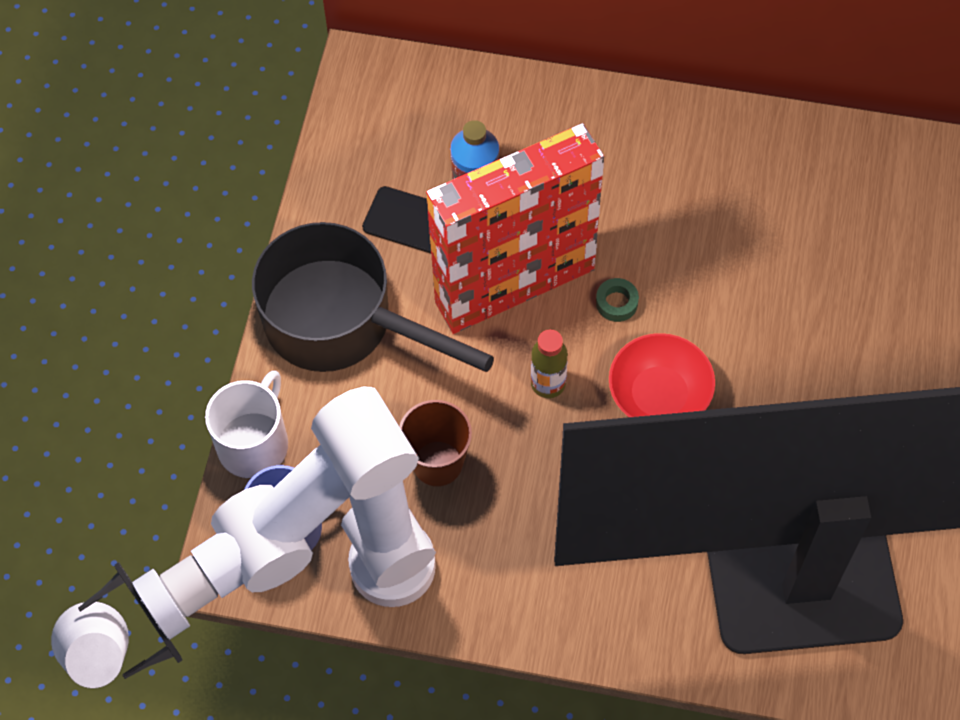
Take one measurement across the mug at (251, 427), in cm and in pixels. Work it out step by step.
True size: about 11.1 cm
Edge pixels: (238, 382), (263, 468)
Apparent size = sqrt((263 - 238)^2 + (468 - 382)^2) = 90 px
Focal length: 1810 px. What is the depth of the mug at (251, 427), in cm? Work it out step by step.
Depth = focal length * true size / apparent size = 1810 * 11.1 / 90 = 223.2 cm
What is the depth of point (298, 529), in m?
1.908
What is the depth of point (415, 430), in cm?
223.9
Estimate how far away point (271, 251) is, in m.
2.319
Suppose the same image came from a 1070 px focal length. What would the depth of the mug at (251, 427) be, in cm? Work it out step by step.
Depth = focal length * true size / apparent size = 1070 * 11.1 / 90 = 132.0 cm
